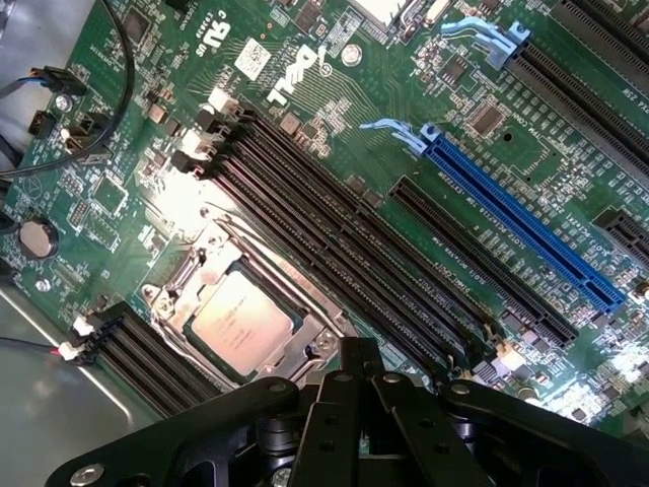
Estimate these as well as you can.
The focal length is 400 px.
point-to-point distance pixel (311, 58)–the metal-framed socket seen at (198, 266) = 106 mm.
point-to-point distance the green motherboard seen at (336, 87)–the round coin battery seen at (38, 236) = 175 mm.
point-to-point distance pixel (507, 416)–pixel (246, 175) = 131 mm.
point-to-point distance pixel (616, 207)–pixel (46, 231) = 260 mm.
